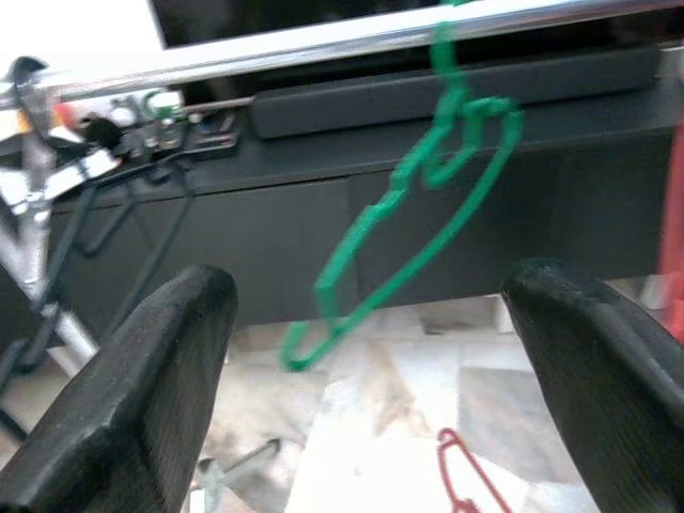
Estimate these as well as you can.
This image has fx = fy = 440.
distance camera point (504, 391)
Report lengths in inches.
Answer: About 37.0 in
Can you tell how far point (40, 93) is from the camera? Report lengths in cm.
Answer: About 26.1 cm
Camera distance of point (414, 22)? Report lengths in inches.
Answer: About 9.8 in
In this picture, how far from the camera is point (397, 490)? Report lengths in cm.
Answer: About 80.7 cm
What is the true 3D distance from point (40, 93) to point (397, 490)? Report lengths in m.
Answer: About 0.811 m
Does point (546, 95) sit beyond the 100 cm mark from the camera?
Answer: No
